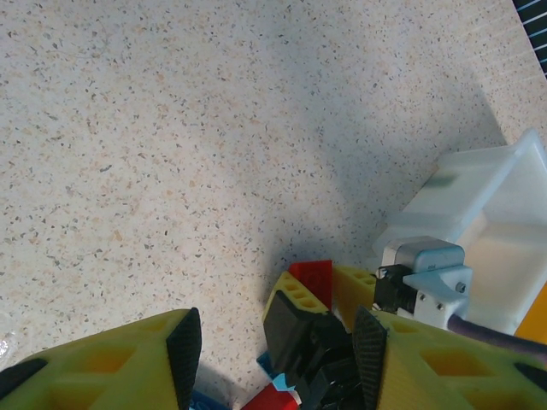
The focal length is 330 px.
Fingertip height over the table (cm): 16.0
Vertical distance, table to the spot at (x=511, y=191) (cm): 4.6
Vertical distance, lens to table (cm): 24.3
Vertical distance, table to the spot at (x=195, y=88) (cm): 0.0
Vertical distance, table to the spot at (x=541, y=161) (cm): 7.9
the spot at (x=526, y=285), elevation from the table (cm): 7.5
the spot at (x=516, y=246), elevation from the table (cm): 4.9
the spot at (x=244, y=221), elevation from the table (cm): 0.0
